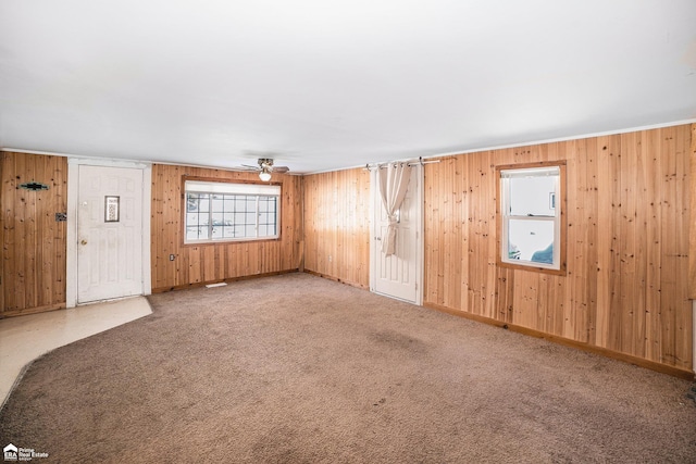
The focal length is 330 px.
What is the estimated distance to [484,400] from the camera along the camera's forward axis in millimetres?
2689

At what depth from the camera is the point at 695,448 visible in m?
2.17

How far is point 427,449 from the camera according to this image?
2129 millimetres

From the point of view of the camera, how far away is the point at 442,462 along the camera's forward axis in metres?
2.02

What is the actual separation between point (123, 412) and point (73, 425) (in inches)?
11.5

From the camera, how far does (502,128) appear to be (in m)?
3.39

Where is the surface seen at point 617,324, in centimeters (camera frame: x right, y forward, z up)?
(282, 346, -97)

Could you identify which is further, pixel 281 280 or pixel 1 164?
pixel 281 280

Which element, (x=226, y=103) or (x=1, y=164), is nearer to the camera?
(x=226, y=103)

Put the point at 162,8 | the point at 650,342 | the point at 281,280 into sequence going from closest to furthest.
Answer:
the point at 162,8 → the point at 650,342 → the point at 281,280

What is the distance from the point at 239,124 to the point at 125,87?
3.61 feet

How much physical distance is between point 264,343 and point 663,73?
4.06m

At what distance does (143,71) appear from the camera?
2.05 m

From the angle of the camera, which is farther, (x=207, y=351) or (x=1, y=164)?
(x=1, y=164)

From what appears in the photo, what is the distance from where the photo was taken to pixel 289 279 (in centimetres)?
716

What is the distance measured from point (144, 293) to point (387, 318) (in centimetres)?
431

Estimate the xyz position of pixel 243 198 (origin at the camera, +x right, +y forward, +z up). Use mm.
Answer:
(-2278, 7148, 732)

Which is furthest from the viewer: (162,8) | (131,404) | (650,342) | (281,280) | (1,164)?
(281,280)

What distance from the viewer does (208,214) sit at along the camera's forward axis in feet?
22.1

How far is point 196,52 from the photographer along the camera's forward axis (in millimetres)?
1803

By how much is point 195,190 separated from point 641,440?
22.4 feet

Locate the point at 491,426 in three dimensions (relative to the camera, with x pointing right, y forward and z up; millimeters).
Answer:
(1028, 2367, -1399)

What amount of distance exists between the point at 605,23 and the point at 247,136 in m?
3.30
